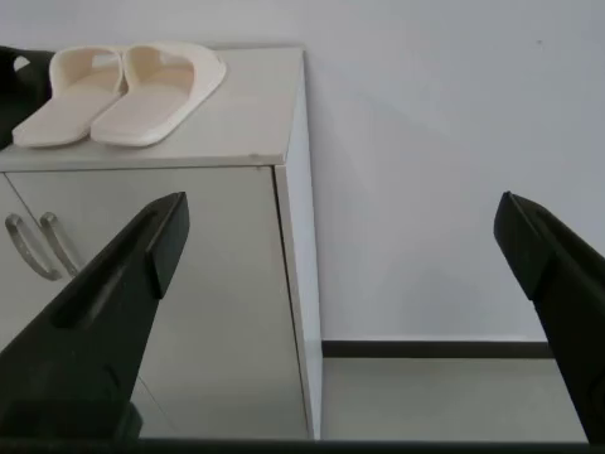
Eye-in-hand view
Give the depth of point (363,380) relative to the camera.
It's roughly 95.1 centimeters from the lens.
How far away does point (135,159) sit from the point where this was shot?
About 37.7 centimeters from the camera.
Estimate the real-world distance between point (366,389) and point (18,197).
I get 78.6 centimeters.
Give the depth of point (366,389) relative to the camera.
Its depth is about 93.9 centimeters.
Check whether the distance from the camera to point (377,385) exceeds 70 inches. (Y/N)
N
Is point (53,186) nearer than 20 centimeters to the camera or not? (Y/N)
N
